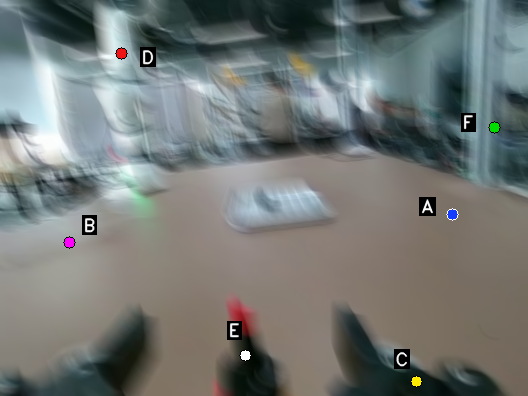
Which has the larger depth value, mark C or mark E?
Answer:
Mark E
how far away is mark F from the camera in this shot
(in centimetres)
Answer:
65.0 cm
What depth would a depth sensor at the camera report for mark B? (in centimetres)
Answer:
65.0 cm
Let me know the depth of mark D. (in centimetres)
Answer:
110.1 cm
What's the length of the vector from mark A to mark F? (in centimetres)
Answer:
25.3 cm
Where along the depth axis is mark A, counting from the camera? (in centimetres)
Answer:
54.6 cm
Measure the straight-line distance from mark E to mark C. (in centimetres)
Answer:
5.9 cm
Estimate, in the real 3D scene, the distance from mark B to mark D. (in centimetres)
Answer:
75.3 cm
